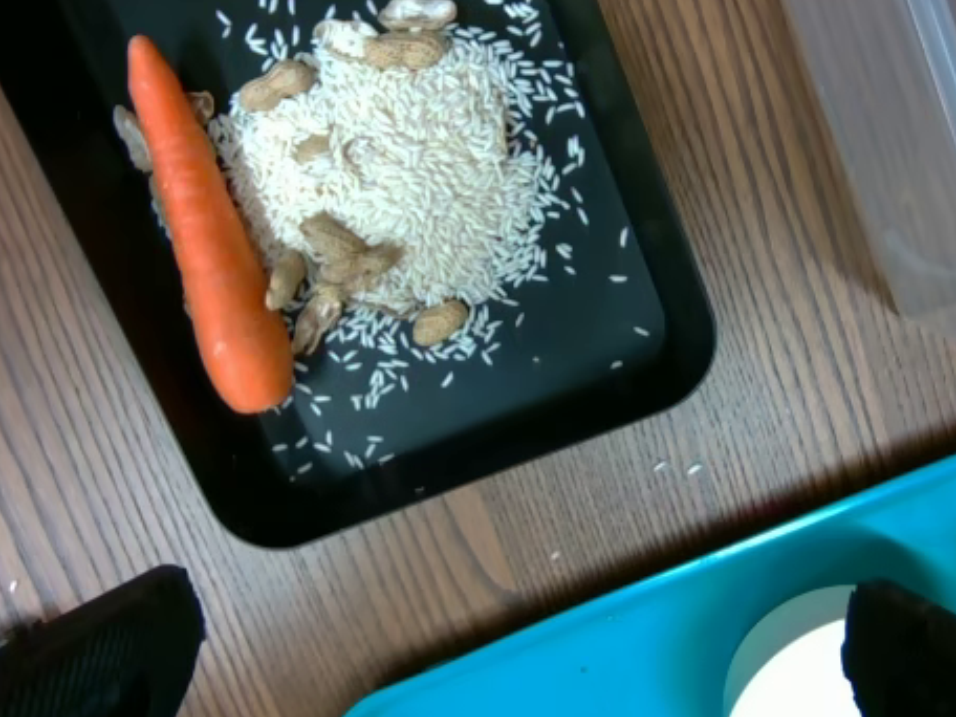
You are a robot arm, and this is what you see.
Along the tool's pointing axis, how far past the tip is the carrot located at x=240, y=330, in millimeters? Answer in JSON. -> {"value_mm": 149}
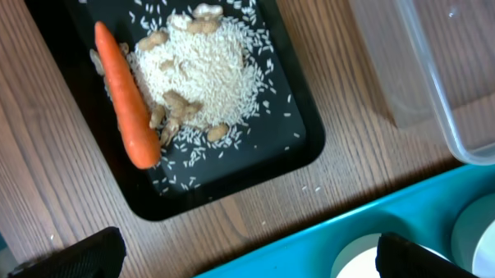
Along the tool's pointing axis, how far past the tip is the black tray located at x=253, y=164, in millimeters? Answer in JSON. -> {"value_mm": 163}
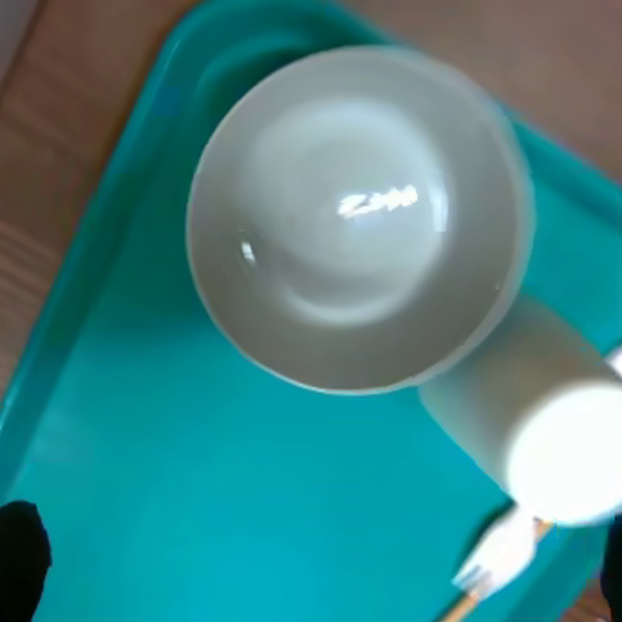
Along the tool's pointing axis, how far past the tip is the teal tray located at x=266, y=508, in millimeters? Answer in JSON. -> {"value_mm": 150}
